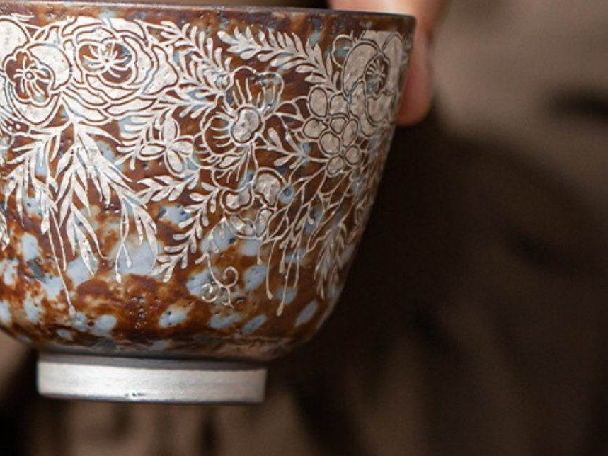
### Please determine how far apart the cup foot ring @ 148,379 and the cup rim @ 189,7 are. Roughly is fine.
0.07 metres

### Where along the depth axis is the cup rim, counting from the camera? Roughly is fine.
0.30 metres

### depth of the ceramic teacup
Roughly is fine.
0.31 metres

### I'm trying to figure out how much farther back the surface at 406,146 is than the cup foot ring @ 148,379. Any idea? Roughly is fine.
0.10 metres

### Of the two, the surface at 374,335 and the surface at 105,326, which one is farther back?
the surface at 374,335

